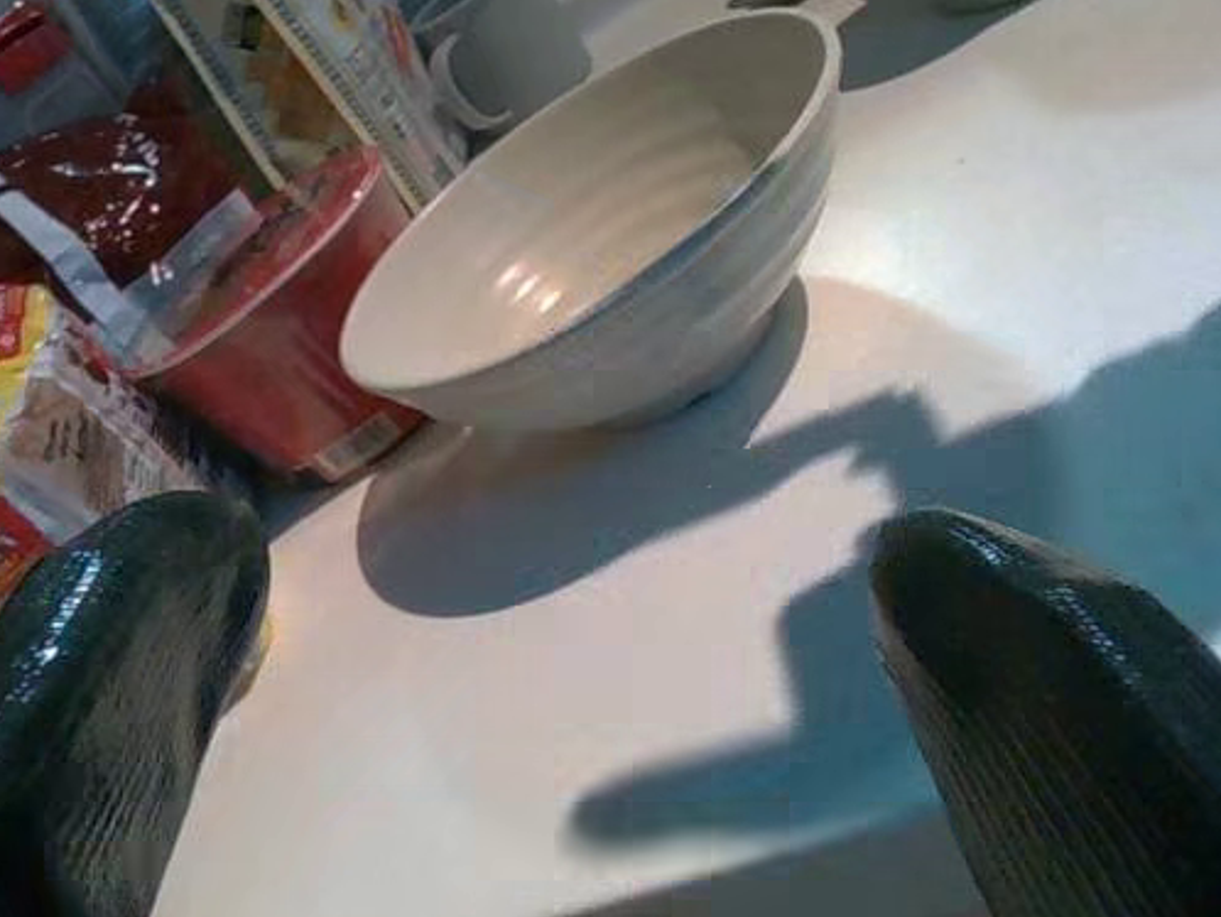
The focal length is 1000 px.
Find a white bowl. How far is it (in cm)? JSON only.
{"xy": [690, 148], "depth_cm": 33.6}
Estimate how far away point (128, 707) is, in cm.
7.3
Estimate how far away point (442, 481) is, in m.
0.356
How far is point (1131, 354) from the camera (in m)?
0.214
